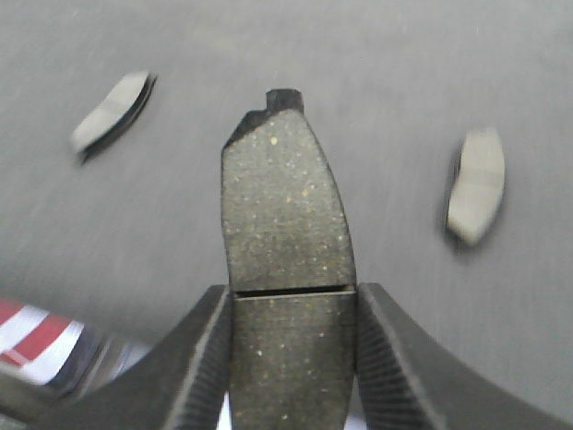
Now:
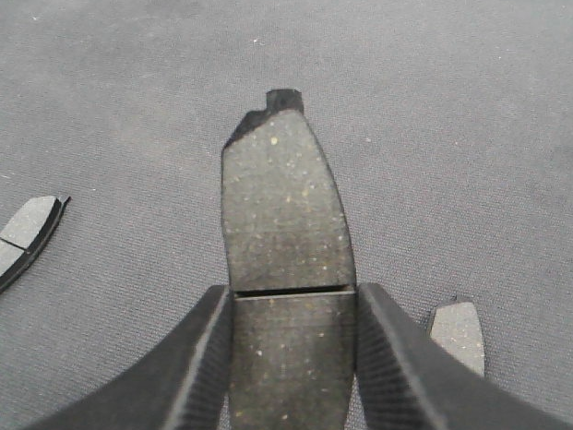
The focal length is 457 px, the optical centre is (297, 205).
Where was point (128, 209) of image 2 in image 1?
[206, 84]
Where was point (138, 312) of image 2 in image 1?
hidden
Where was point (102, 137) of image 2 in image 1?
[177, 35]
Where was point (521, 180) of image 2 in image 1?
[535, 55]
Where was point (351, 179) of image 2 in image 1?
[392, 59]
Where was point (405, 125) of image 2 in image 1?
[437, 19]
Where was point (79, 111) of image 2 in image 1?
[155, 16]
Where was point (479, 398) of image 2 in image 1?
on the gripper
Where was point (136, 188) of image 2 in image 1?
[211, 70]
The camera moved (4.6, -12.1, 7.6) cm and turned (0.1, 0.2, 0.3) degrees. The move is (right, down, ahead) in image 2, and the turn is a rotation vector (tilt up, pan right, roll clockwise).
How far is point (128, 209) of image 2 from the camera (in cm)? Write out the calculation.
Match in image 1: (206, 84)
Lens distortion: small
Without the rotation = (206, 84) rotated by (-0.1, -0.2, -0.3) degrees = (204, 85)
Shift in y = 85 - 209 = -124 px
Pixels from centre = 85 - 205 = -120 px
Depth = (focal length * move down - pixels from centre * move ahead) / shift = (457 * (-12.1) - (-120) * 7.6) / (-124) = (-5529.7 - (-912)) / (-124) = -4617.7 / (-124) = 37.2 cm
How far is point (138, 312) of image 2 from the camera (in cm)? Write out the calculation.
Match in image 1: hidden, so can't triangulate
Estimated depth ≈ 32.4 cm
